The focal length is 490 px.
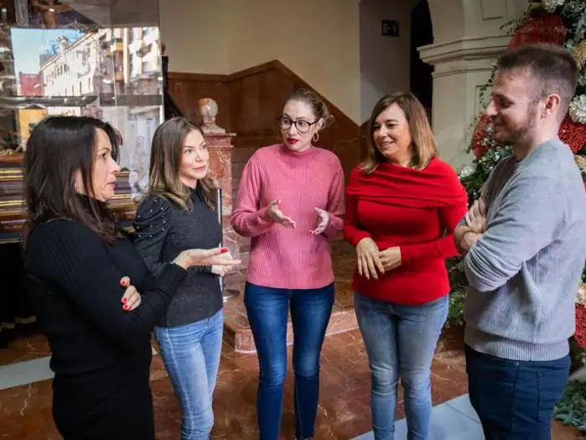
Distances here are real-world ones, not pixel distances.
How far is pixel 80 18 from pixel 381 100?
2.96 m

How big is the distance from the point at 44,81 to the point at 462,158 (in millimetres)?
3113

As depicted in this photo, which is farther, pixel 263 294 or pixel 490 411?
pixel 263 294

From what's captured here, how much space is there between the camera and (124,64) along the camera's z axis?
3.81 metres

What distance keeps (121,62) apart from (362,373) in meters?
2.92

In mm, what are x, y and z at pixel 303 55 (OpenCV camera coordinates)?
(136, -2058, 6104)

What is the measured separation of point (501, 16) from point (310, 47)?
3107 mm

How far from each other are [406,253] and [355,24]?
447 centimetres

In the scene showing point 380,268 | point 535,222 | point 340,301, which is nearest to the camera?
point 535,222

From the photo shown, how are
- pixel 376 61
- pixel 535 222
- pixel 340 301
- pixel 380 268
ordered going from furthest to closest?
1. pixel 376 61
2. pixel 340 301
3. pixel 380 268
4. pixel 535 222

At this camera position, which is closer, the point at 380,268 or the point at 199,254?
the point at 199,254

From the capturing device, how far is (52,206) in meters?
1.17

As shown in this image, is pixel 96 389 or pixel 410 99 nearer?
pixel 96 389

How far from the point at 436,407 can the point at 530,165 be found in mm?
1901

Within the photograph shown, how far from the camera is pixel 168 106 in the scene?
419 cm

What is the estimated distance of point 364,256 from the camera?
171cm

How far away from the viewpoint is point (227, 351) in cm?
340

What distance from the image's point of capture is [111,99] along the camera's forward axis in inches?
150

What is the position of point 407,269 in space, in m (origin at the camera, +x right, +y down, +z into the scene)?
(0.41, 0.18, 1.76)

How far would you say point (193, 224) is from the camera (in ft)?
5.35

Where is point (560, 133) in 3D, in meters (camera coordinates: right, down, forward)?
(1.42, -0.46, 2.61)

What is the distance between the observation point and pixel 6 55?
3.51m

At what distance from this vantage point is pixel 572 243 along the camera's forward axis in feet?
3.88
